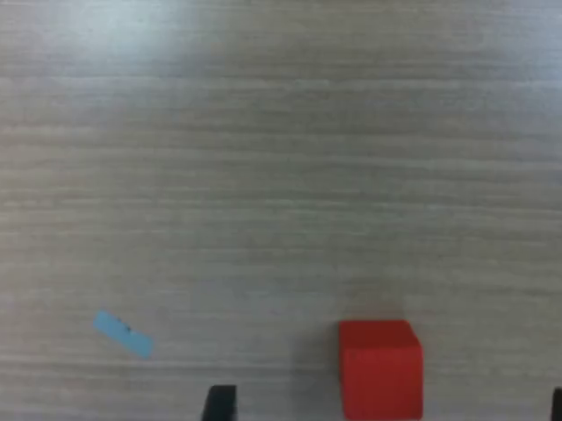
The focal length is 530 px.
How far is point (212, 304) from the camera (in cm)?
19.8
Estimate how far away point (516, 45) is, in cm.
18.0
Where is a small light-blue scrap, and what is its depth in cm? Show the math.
Pixel: (122, 333)
Opposite edges: (96, 315), (150, 351)
Size in the image = √((150 - 96)² + (351 - 315)²) = 65 px
True size ≈ 2.4 cm
Distance = focal length · true size / size in the image = 530 · 2.4 / 65 = 19.6 cm
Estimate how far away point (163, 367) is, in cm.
20.3
